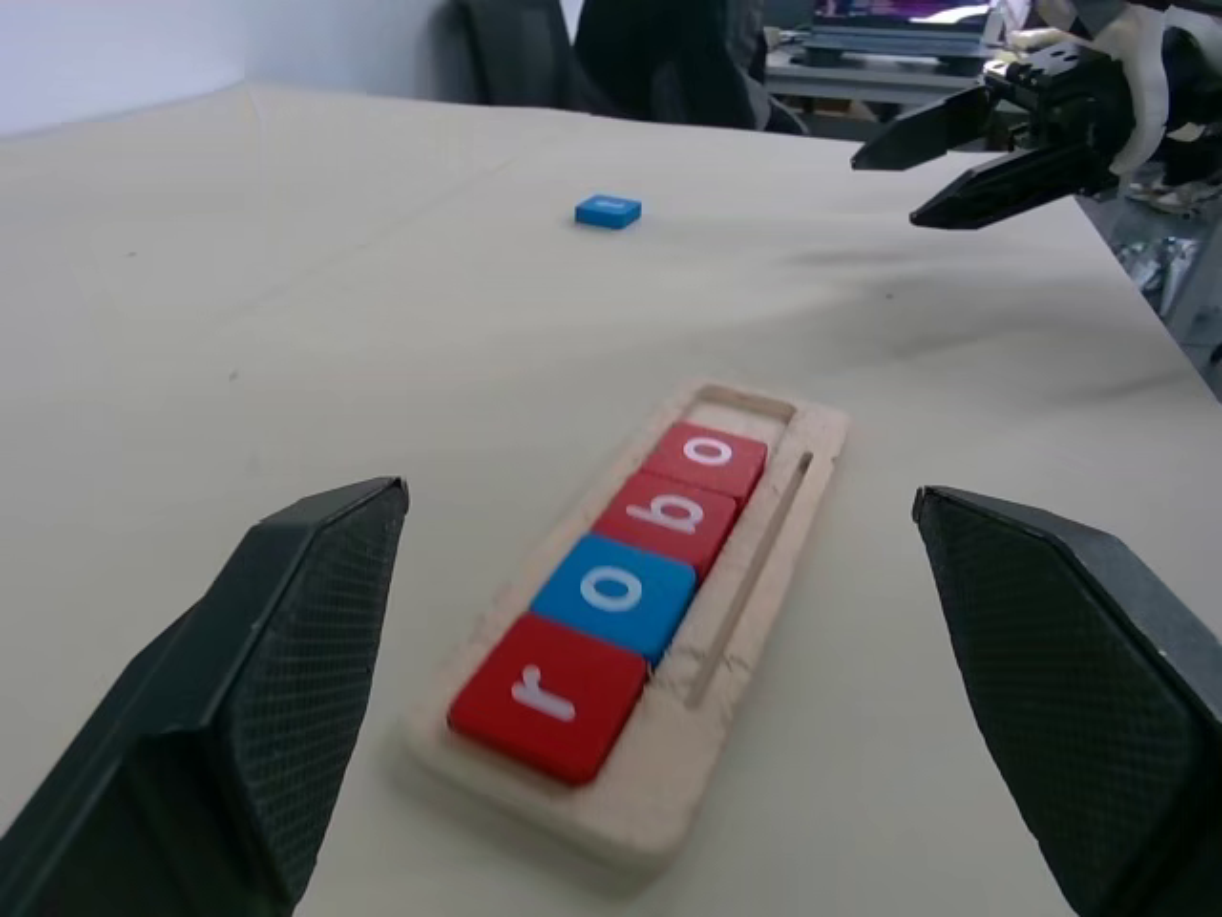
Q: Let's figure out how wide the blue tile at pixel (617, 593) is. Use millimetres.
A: 31 mm
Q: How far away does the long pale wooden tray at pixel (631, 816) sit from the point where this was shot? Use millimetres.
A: 129 mm
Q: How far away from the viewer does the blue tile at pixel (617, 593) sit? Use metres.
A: 0.168 m
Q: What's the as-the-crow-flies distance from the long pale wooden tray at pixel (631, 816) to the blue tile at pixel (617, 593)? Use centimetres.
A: 5.0 cm
